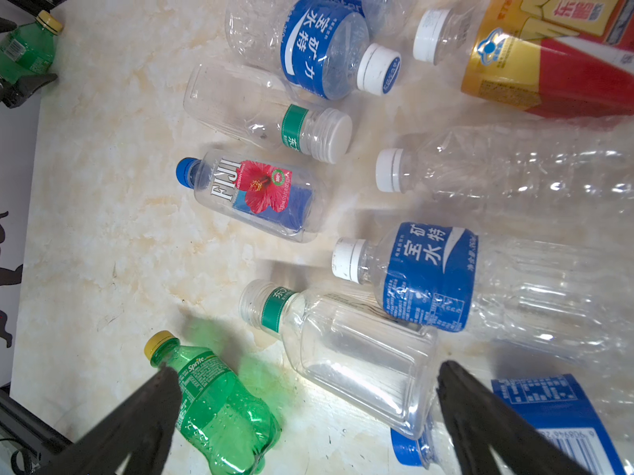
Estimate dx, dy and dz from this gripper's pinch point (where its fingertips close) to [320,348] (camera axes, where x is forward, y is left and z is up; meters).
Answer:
(0.095, -0.006, -0.026)

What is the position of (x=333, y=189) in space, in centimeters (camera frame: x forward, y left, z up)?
(25.0, -1.5, 4.3)

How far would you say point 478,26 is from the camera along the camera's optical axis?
158mm

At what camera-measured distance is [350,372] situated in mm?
178

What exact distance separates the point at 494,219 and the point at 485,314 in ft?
0.267

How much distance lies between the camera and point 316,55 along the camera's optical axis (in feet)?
0.639

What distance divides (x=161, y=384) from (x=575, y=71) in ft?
0.767

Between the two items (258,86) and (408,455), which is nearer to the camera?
(408,455)

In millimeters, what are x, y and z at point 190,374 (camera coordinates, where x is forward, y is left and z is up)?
(246, 117, -117)

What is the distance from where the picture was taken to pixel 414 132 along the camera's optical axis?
0.730 ft

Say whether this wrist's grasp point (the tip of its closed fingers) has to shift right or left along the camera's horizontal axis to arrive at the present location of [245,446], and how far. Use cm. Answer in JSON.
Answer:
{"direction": "left", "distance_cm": 5.5}

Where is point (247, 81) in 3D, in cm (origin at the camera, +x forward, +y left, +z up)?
(22.5, 6.1, 12.8)

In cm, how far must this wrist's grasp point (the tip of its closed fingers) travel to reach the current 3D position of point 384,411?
9.9

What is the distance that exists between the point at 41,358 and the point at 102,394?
0.590 feet

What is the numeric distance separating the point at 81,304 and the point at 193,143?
30.9 cm

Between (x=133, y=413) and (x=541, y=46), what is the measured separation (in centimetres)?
23.6

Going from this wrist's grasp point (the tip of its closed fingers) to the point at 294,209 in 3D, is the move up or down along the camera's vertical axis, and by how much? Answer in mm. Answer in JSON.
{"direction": "up", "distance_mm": 68}

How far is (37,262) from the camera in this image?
18.43 inches

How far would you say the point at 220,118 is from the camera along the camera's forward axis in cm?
23.4

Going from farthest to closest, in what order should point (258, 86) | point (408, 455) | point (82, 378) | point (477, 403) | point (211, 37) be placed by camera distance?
point (82, 378)
point (211, 37)
point (258, 86)
point (408, 455)
point (477, 403)

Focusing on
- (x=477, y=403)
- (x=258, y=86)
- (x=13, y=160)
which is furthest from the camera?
(x=13, y=160)

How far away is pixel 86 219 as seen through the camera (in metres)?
0.410

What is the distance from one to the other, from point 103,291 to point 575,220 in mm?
534

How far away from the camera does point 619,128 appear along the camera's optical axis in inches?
5.75

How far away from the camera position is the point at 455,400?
89 mm

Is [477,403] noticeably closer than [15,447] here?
Yes
